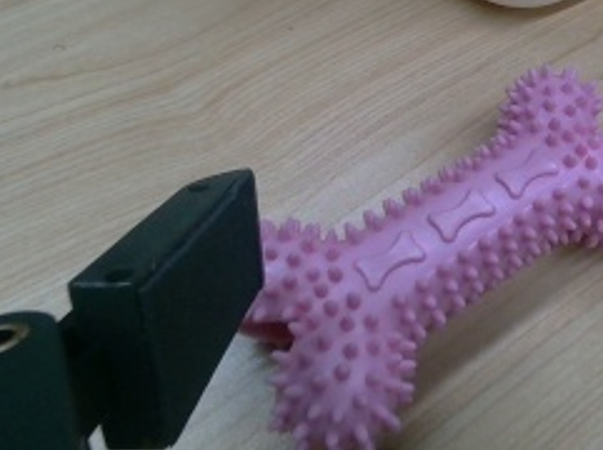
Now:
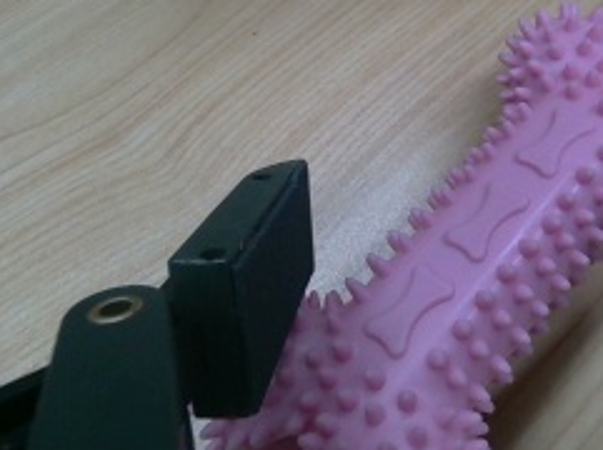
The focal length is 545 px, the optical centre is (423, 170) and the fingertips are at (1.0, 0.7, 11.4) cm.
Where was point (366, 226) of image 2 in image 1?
[360, 187]
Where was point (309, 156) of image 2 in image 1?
[316, 127]
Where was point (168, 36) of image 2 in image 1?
[221, 18]
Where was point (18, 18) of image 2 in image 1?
out of view
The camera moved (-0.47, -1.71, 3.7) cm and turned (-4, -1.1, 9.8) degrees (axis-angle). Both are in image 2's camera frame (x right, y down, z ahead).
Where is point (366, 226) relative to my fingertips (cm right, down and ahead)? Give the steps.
Same point in image 1: (360, 187)
Lens distortion: small
With the camera's turn undone = (360, 187) rotated by (4, 1.1, -9.8) degrees = (371, 159)
Shift in y = 159 − 226 = -67 px
Pixels from centre = 159 − 170 = -11 px
Depth = (focal length × move down − pixels from centre × move ahead) / shift = (545 × (-1.71) − (-11) × 3.7) / (-67) = (-931.95 − (-40.7)) / (-67) = -891.25 / (-67) = 13.3 cm
Right of the camera = (x − centre x) × depth / focal length = (366 − 423) × 13.3 / 545 = -1.4 cm
Down from the camera = (y − centre y) × depth / focal length = (226 − 170) × 13.3 / 545 = 1.4 cm
Offset = (right, down, depth) − fingertips = (-1.4, 1.4, 13.3) − (1.0, 0.7, 11.4) = (-2.4, 0.7, 1.9) cm
Would closing now pinch that exact spot? no
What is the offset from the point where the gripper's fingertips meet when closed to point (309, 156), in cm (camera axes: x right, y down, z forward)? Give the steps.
Same point in image 1: (316, 127)
Lens distortion: small
With the camera's turn undone = (316, 127) rotated by (4, 1.1, -9.8) degrees = (317, 107)
Shift in y = 107 − 156 = -49 px
Pixels from centre = 107 − 170 = -63 px
Depth = (focal length × move down − pixels from centre × move ahead) / shift = (545 × (-1.71) − (-63) × 3.7) / (-49) = (-931.95 − (-233.1)) / (-49) = -698.85 / (-49) = 14.3 cm
Right of the camera = (x − centre x) × depth / focal length = (309 − 423) × 14.3 / 545 = -3.0 cm
Down from the camera = (y − centre y) × depth / focal length = (156 − 170) × 14.3 / 545 = -0.4 cm
Offset = (right, down, depth) − fingertips = (-3.0, -0.4, 14.3) − (1.0, 0.7, 11.4) = (-4.0, -1.1, 2.9) cm
Would closing now pinch that exact spot? no
